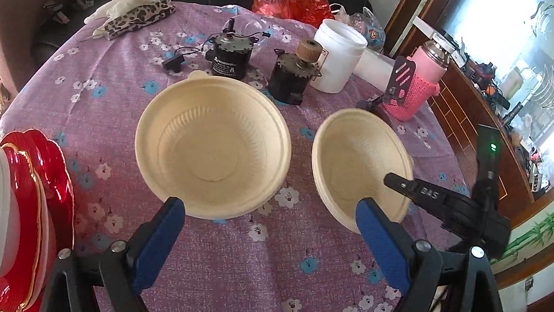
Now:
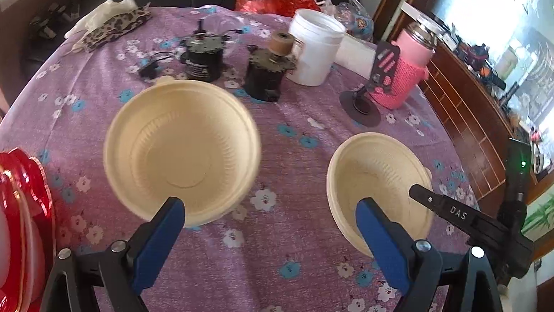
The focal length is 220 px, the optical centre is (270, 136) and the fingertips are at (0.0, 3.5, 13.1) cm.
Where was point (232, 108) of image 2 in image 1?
[264, 108]
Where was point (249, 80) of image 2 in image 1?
[274, 82]
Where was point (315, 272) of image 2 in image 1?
[331, 268]
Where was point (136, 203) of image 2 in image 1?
[168, 193]
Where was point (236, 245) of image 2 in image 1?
[261, 239]
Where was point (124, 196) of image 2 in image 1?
[153, 185]
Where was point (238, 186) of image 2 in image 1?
[268, 182]
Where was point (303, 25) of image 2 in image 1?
[328, 34]
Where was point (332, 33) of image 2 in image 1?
[355, 44]
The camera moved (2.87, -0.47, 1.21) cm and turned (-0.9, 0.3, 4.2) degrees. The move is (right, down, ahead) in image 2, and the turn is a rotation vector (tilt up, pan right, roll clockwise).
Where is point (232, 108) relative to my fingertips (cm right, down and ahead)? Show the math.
In image 1: (264, 108)
Lens distortion: small
Corrected for the turn = (264, 108) rotated by (0.9, -0.3, -4.2) degrees = (261, 105)
Disparity in x = 261 - 232 = 29 px
Pixels from centre = 261 - 270 = -9 px
Depth = (focal length × move right - pixels from centre × move ahead) / disparity = (220 × 2.87 - (-9) × 1.21) / 29 = (631.4 - (-10.89)) / 29 = 642.29 / 29 = 22.1 cm
Right of the camera = (x - centre x) × depth / focal length = (232 - 270) × 22.1 / 220 = -3.8 cm
Down from the camera = (y - centre y) × depth / focal length = (108 - 136) × 22.1 / 220 = -2.8 cm
From the fingertips = (right, down, depth) - fingertips = (-3.8, -2.8, 22.1) - (0.0, 3.5, 13.1) = (-3.8, -6.3, 9.0) cm
If I closed now, would that point be between the fingertips? no
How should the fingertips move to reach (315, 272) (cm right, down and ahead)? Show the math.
In image 1: (331, 268)
Lens distortion: too large to triangulate
Depth ≈ 18.4 cm
Right of the camera ≈ 4.4 cm
Down from the camera ≈ 13.5 cm
From the fingertips = (right, down, depth) - fingertips = (4.4, 13.5, 18.4) - (0.0, 3.5, 13.1) = (4.4, 10.0, 5.3) cm
If I closed now, would that point be between the fingertips? no
